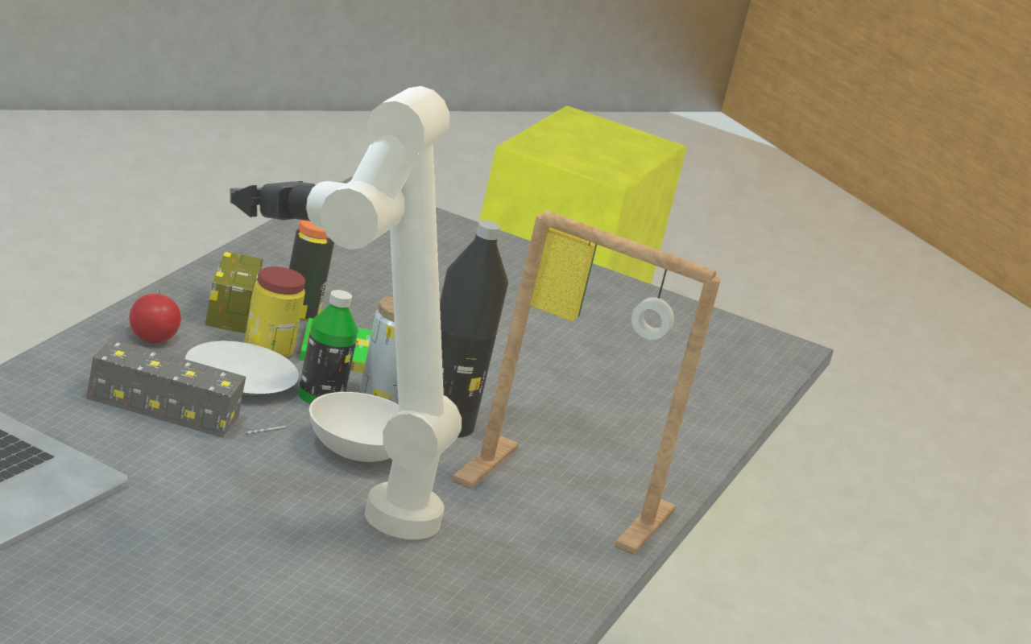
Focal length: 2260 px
- From the camera, how far is the plate at [248, 364]?
- It's about 3.26 m away.
- For this photo, is the spot at [2, 142] or the box at [233, 291] closer to the camera?
- The box at [233, 291] is nearer.
- Could you estimate how far the spot at [652, 505] is from the camera?
- I'd say 3.04 m.
- Range to the jar at [275, 310]?
- Its depth is about 3.26 m.
- Ranking the spot at [487, 411] and the spot at [931, 314] by distance from the camera, which comes out farther?
- It would be the spot at [931, 314].
- Determine the distance from the jar at [275, 310] to the plate at [248, 364].
- The distance is about 0.09 m.
- How far are the spot at [394, 490] and the bottle at [329, 349] from each other?
- Just about 0.33 m.
- Quick check: how far is the box at [233, 291] from the spot at [931, 314]?
- They're about 3.54 m apart.
